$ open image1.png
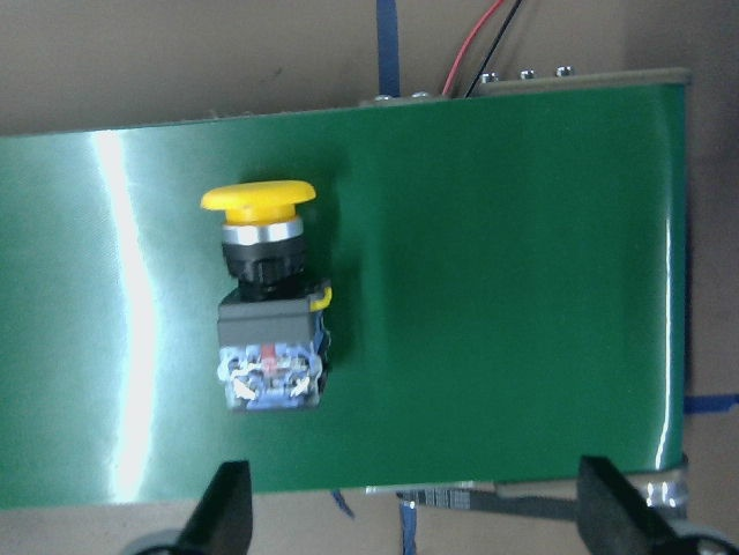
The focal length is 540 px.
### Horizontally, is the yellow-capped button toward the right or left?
left

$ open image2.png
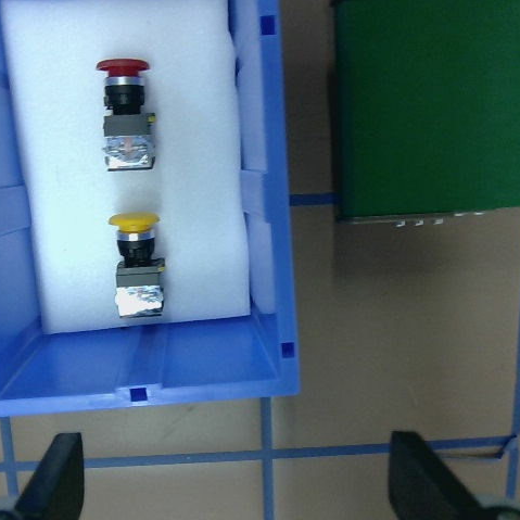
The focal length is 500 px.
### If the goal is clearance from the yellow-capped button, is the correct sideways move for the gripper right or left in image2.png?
right

